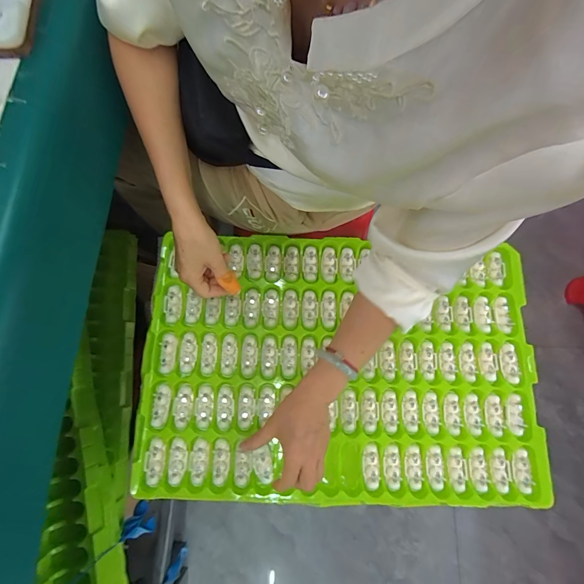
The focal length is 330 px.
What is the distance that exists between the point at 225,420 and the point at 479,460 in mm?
380

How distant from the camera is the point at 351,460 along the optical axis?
1.574 feet

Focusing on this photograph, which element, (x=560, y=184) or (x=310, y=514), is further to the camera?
(x=310, y=514)

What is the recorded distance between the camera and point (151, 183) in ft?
1.89

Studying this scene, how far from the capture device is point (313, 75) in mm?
189

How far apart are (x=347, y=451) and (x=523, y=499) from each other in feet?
0.81

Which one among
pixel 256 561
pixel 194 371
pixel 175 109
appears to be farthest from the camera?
pixel 256 561

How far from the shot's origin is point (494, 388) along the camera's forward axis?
1.630 feet

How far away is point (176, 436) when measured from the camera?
480 millimetres

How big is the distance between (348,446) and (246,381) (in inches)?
7.04

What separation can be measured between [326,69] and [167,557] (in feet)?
3.24

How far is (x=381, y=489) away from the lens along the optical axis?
0.47 m

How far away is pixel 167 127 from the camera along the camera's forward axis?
359 mm

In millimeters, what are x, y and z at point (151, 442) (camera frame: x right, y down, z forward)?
(-202, 217, 473)

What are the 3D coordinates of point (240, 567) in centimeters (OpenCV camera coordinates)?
(-14.6, 77.6, 92.2)

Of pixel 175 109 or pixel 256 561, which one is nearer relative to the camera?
pixel 175 109

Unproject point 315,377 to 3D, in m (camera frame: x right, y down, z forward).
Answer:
(0.030, 0.107, 0.408)

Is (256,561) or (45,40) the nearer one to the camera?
(45,40)

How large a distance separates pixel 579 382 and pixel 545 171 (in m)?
1.26

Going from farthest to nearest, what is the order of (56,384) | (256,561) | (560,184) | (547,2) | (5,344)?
(256,561) > (56,384) > (5,344) > (560,184) > (547,2)

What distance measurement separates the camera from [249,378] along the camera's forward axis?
500 mm

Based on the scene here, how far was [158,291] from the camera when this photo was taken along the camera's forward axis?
0.52 meters

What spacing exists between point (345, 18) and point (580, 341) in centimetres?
138.1
